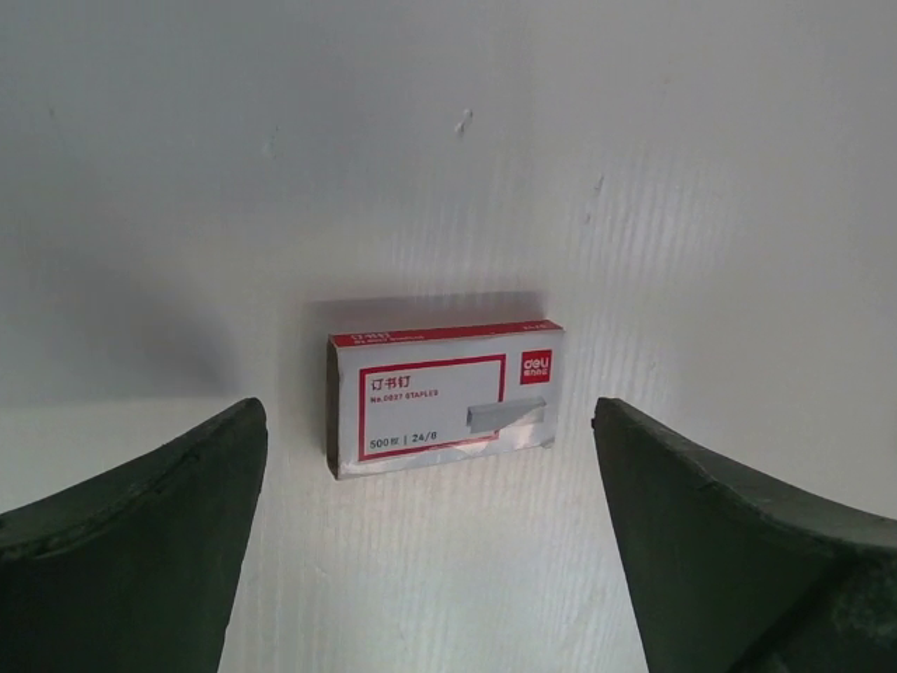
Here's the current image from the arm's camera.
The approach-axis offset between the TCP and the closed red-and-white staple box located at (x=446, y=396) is 12 mm.
